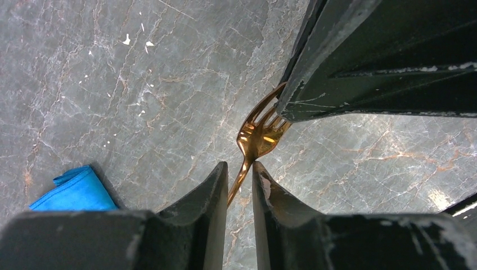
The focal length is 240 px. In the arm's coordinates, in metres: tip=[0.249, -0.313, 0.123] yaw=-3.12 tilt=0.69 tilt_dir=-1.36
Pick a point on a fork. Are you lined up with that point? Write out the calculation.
Fork: at (259, 136)
Spot straight below the gripper: (239, 166)
Error right in the picture ≈ 0.013 m
Error up in the picture ≈ 0.022 m
Picture right, in the arm's axes = (cos(yaw), sin(yaw)) = (cos(-3.12), sin(-3.12)) = (-1.000, -0.022)
Picture up, in the arm's axes = (-sin(yaw), cos(yaw)) = (0.022, -1.000)
Move = error right · picture right + error up · picture up = 0.013 · (-1.000, -0.022) + 0.022 · (0.022, -1.000) = (-0.013, -0.022) m
New position = tip + move = (0.249, -0.313) + (-0.013, -0.022) = (0.236, -0.335) m
Length of the move = √((-0.013)² + (-0.022)²) = 0.026 m
Lined up (within 0.02 m)? 0.026 ≥ 0.02, so no
